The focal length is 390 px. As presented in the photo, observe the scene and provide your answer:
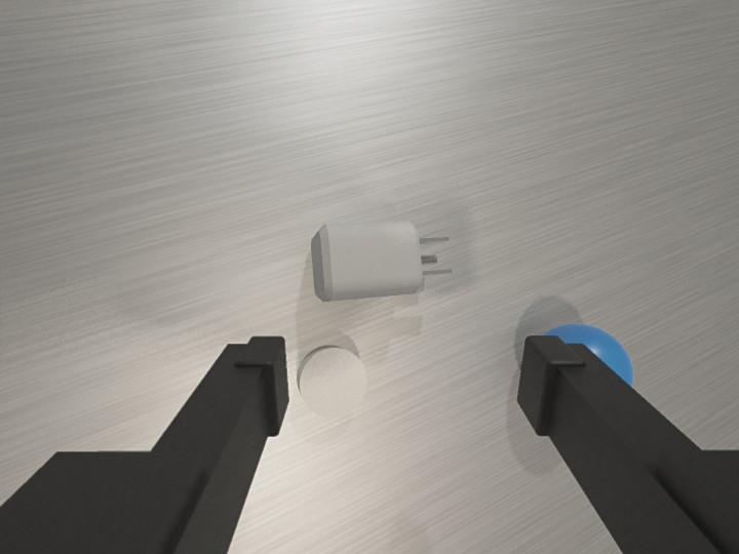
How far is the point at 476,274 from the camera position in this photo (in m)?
0.183

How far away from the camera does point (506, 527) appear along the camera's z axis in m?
0.177

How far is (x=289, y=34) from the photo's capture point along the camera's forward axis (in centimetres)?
16.7

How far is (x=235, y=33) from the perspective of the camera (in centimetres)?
16.1

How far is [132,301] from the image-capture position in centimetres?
14.3

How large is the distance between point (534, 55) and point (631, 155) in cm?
7.6

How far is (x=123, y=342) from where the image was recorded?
0.142 m

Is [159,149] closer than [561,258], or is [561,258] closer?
[159,149]

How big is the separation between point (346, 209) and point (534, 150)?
10.3cm

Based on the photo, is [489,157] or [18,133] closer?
[18,133]

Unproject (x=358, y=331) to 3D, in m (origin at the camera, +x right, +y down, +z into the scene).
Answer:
(-0.005, 0.023, 0.165)

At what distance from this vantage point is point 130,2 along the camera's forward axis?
15.1 centimetres

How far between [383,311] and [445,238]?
4.1 cm

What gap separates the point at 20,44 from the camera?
0.140 m

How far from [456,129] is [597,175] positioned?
0.084m

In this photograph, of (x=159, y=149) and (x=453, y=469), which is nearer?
(x=159, y=149)

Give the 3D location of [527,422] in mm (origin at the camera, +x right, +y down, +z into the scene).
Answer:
(74, 68, 184)
